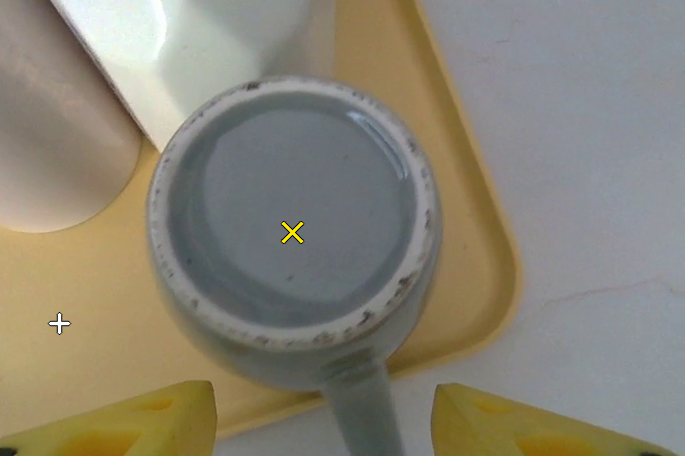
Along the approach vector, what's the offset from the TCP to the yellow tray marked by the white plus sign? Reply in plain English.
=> Projected onto the approach axis, the distance from the fingertips to the yellow tray marked by the white plus sign comes to 7.2 cm.
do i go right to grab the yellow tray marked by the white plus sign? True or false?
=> false
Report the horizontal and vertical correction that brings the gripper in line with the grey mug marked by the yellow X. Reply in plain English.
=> To aim the arm at the grey mug marked by the yellow X, jog it 0.6 cm left and 3.8 cm up.
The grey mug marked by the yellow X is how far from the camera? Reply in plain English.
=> The grey mug marked by the yellow X appears at a camera distance of 8.1 cm.
